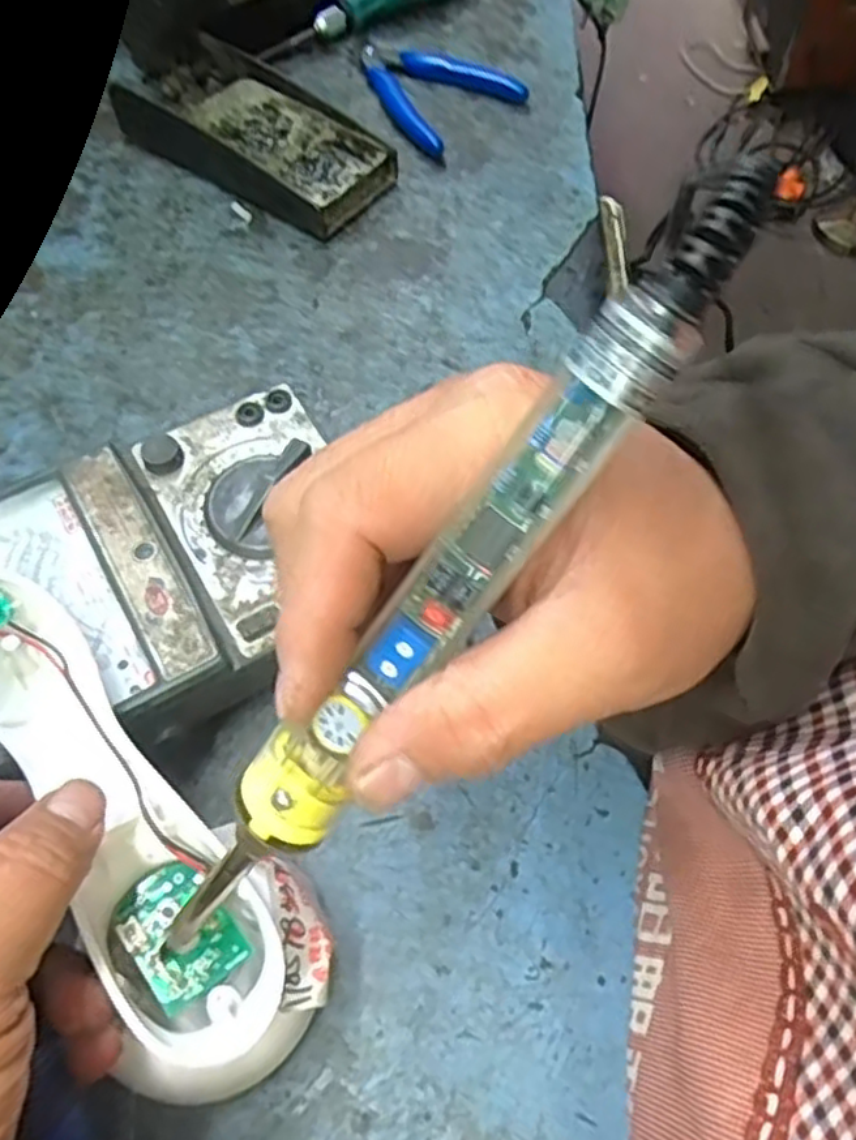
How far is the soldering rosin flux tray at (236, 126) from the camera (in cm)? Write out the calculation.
Edge pixels: (112, 81), (364, 211)
Actual span across the view ~ 16.4 cm
Apparent span = sqrt((364 - 112)**2 + (211 - 81)**2) = 284 px
Focal length ~ 850 px
Distance = focal length * actual span / apparent span = 850 * 16.4 / 284 = 49.1 cm
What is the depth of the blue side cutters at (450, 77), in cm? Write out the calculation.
Edge pixels: (362, 48), (442, 163)
Actual span across the view ~ 8.9 cm
Apparent span = sqrt((442 - 362)**2 + (163 - 48)**2) = 140 px
Distance = focal length * actual span / apparent span = 850 * 8.9 / 140 = 54.0 cm
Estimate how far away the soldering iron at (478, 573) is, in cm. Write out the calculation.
Edge pixels: (771, 160), (170, 957)
Actual span across the view ~ 21.0 cm
Apparent span = sqrt((771 - 170)**2 + (957 - 160)**2) = 998 px
Distance = focal length * actual span / apparent span = 850 * 21.0 / 998 = 17.9 cm
